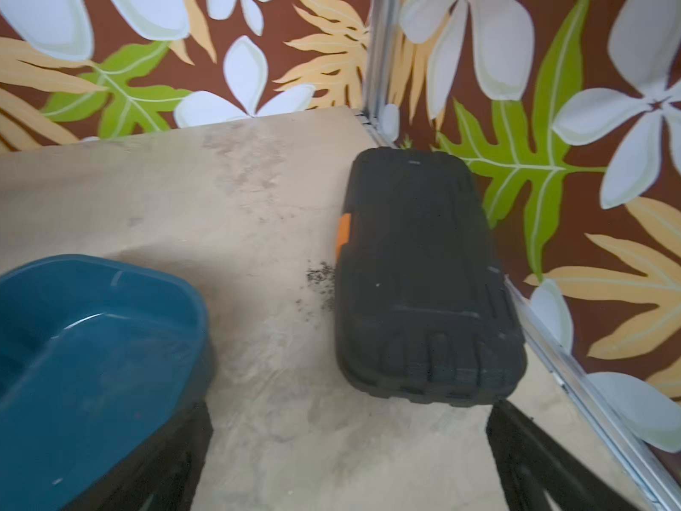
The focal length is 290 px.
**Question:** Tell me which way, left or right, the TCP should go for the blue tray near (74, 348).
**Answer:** left

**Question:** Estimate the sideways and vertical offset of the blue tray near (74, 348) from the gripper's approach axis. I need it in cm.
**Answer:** left 22.9 cm, down 8.4 cm

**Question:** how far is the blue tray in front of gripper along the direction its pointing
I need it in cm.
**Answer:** 11.6 cm

